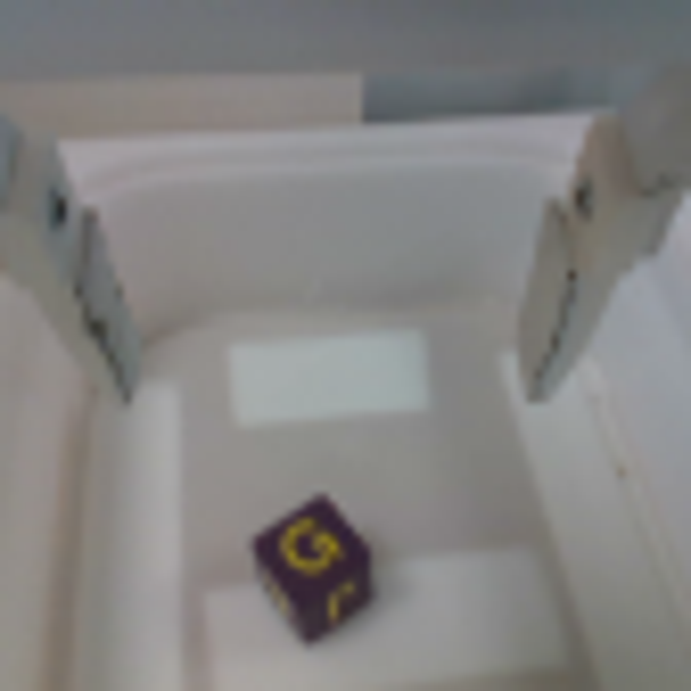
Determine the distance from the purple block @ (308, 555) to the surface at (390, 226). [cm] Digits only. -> 16.8
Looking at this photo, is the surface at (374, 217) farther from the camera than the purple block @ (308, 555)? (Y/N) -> Y
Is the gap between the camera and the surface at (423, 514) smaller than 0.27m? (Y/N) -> N
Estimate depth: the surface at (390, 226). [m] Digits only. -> 0.417
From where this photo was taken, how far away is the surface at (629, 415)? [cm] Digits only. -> 40.3
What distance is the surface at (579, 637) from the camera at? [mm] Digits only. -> 346
